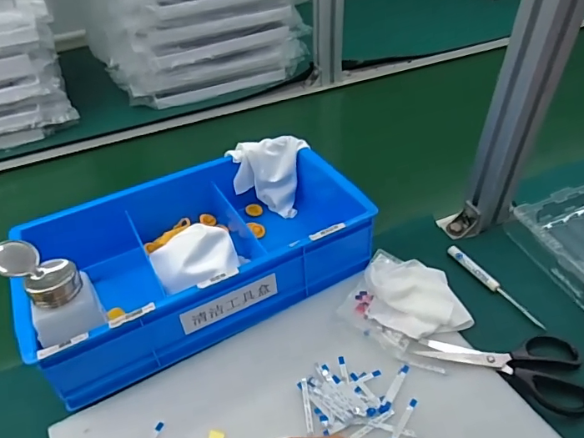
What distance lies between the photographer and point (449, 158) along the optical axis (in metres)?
0.766

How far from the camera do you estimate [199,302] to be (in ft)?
1.391

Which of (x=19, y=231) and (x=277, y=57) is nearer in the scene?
(x=19, y=231)

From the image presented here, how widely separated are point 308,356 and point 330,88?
0.580 meters

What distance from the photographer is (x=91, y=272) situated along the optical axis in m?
0.536

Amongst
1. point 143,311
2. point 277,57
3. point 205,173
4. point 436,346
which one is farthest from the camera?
point 277,57

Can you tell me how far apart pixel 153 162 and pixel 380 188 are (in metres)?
0.450

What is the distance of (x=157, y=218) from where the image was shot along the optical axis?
1.911ft

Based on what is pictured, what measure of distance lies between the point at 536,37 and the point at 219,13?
0.526 m

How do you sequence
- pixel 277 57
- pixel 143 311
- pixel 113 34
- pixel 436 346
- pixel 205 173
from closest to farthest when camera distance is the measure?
pixel 143 311, pixel 436 346, pixel 205 173, pixel 113 34, pixel 277 57

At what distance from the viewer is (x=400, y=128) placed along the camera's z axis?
830mm

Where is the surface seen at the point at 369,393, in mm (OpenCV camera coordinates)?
(70, 159, 423)

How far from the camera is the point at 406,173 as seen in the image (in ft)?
2.738

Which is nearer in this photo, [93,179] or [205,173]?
[205,173]

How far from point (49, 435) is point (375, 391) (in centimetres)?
29.2

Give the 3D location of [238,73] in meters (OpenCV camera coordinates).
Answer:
(-0.098, -0.266, 0.848)

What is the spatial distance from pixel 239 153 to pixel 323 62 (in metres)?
0.360

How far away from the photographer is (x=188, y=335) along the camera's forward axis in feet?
1.476

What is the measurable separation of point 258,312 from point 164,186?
0.206 m

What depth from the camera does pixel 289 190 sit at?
612mm

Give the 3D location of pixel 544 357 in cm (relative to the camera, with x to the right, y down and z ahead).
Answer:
(24.0, 13.2, 44.1)

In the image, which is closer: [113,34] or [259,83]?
[113,34]

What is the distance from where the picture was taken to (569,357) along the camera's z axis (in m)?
0.444
